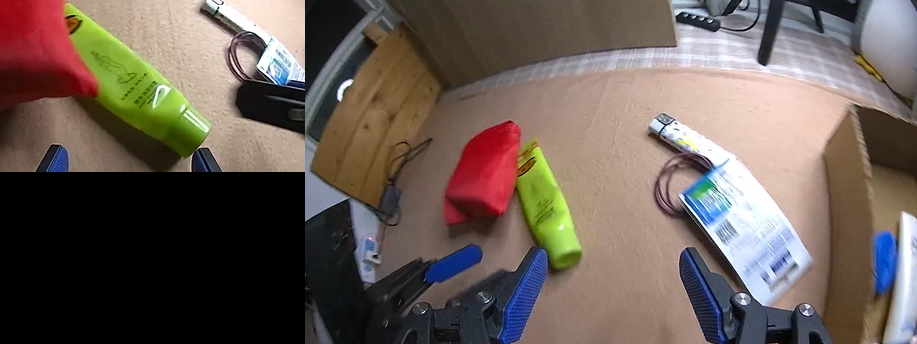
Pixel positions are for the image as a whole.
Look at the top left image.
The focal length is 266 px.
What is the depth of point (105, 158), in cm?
14.9
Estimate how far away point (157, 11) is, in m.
0.22
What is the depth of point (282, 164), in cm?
18.1
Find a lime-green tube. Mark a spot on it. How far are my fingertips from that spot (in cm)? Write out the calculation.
Where the fingertips would meet: pixel (128, 147), depth ≈ 13.1 cm
Lime-green tube: pixel (135, 84), depth ≈ 15.8 cm
Ahead = object depth - fingertip depth = 15.8 - 13.1 = 2.7 cm
Right of the fingertips ≈ 0.4 cm
Down from the fingertips ≈ -3.1 cm
Straight-line distance = √(ahead² + right² + down²) = √(2.7² + 0.4² + (-3.1)²) = 4.1 cm
